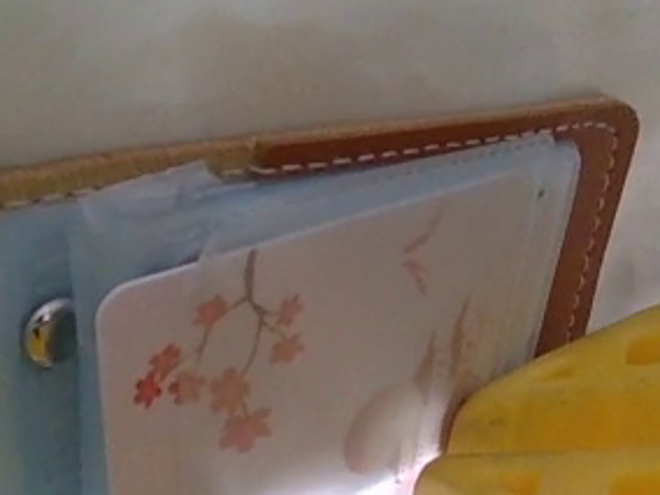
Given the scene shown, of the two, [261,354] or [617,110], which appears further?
[617,110]

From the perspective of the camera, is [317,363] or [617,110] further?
[617,110]

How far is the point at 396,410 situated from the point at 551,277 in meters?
0.029

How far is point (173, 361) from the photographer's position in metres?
0.086

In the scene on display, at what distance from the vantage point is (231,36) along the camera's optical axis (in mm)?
86

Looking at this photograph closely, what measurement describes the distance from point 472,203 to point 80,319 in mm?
47

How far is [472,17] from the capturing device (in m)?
0.102

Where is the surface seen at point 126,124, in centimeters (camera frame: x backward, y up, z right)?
(-8.3, 1.1, -1.8)

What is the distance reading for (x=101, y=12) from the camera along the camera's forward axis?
0.078 meters

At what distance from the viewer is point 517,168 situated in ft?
0.356

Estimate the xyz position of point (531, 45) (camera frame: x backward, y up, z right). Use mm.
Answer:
(-109, 23, 23)

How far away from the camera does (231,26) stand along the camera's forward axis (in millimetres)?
85

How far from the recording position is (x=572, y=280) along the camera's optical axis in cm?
12.6

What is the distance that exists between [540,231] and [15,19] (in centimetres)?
6.8

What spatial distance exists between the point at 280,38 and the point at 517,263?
0.144 feet

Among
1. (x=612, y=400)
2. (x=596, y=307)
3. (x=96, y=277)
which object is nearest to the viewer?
(x=96, y=277)

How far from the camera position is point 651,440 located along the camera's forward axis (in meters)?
0.110

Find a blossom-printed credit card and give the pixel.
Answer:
[282,440]
